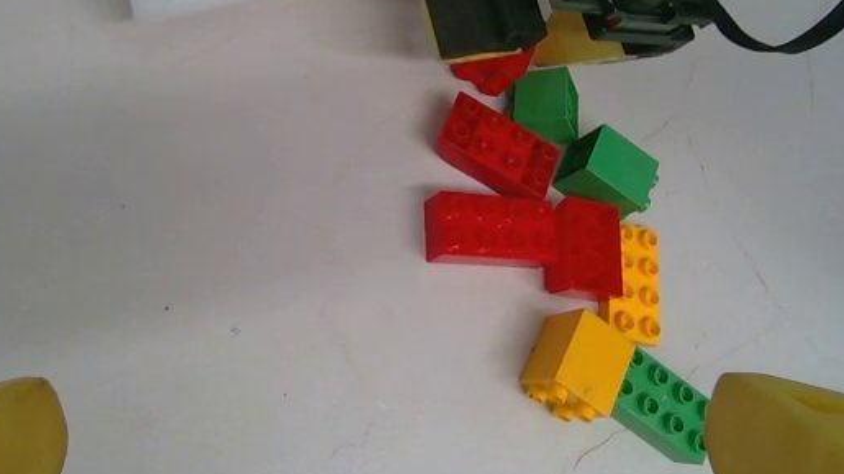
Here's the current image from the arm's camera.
Would someone who claims the glossy orange-yellow brick at (577, 363) lies right of the image centre be mistaken?
(1) no
(2) yes
Answer:
1
To retreat from the glossy orange-yellow brick at (577, 363), should a gripper at the image's centre head right or left in the picture?
(1) left
(2) right
Answer:
1
